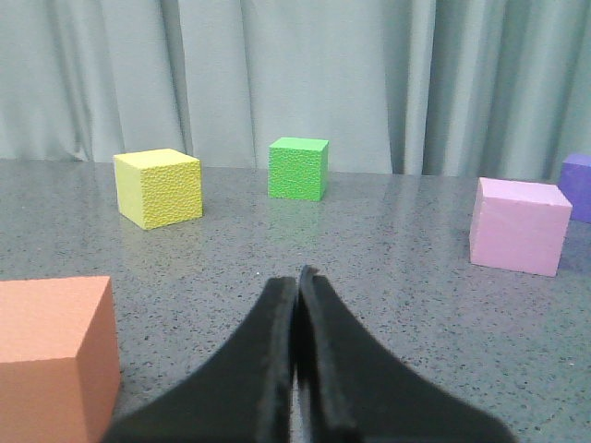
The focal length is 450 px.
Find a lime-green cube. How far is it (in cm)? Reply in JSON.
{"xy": [298, 161], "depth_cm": 50.3}
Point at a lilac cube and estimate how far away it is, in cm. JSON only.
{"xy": [575, 177], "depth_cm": 47.6}
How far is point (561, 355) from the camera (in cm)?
26.6
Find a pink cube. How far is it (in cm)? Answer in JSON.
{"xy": [520, 217], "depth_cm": 35.3}
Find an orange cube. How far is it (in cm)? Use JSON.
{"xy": [60, 377], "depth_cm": 16.0}
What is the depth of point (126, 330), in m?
0.28
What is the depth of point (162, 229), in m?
0.43
